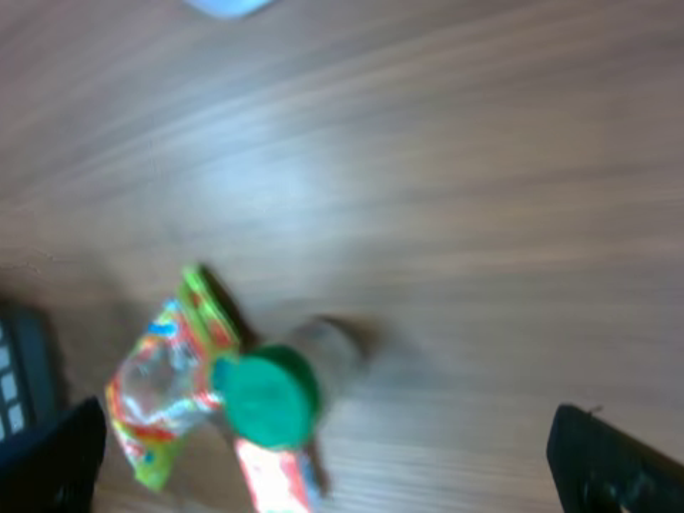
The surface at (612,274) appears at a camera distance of 0.274 metres.
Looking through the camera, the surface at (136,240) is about 0.428 metres away.
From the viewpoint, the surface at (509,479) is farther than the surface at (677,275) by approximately 0.061 metres.
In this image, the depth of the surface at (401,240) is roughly 0.322 metres.
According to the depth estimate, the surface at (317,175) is 0.340 metres from the camera.
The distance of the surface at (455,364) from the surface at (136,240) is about 0.306 metres.
